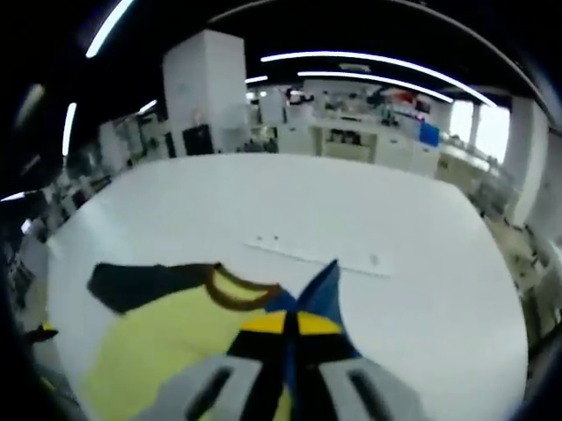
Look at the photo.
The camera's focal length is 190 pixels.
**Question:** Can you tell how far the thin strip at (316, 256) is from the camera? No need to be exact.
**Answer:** Approx. 0.33 m

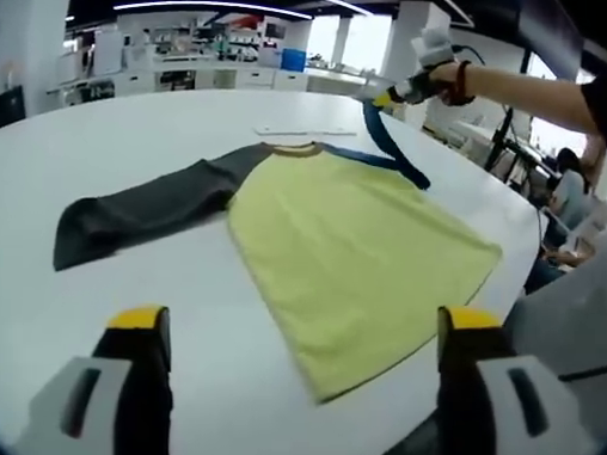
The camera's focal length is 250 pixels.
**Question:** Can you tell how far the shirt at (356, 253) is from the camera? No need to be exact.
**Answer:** Approx. 0.29 m

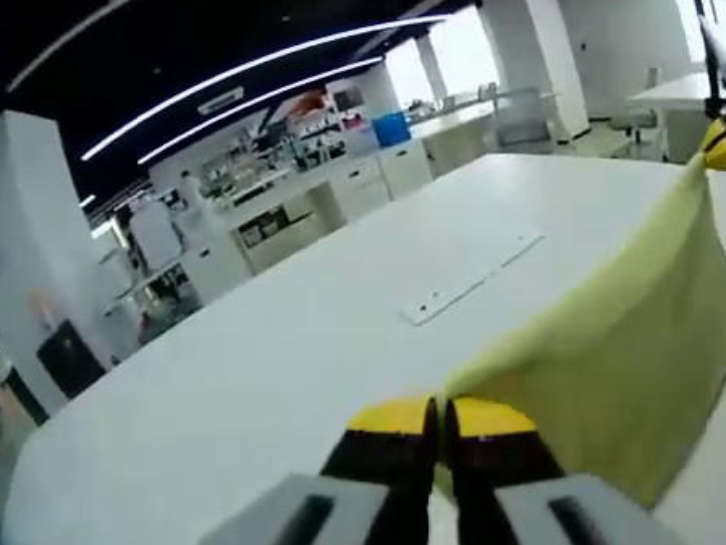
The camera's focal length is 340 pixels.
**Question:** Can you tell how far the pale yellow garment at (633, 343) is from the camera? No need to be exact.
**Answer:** Approx. 0.12 m

